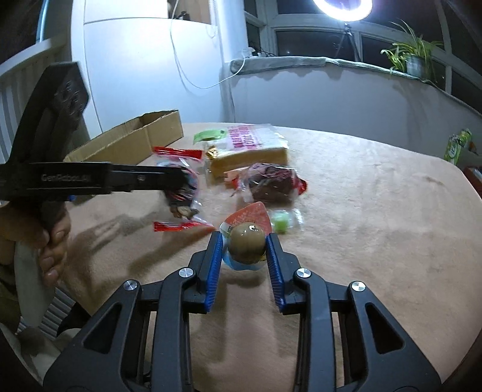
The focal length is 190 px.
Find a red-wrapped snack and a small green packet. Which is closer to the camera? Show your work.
Red-wrapped snack: at (267, 183), depth ≈ 17.4 cm
Small green packet: at (208, 135), depth ≈ 24.2 cm
Depths: 17.4 < 24.2
Closer to the camera: red-wrapped snack
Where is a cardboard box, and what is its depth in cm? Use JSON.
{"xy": [128, 143], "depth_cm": 27.4}
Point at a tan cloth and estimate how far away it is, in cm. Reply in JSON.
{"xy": [394, 219], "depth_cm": 14.1}
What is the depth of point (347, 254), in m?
0.12
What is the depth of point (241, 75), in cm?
72.7
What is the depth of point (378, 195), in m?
0.18
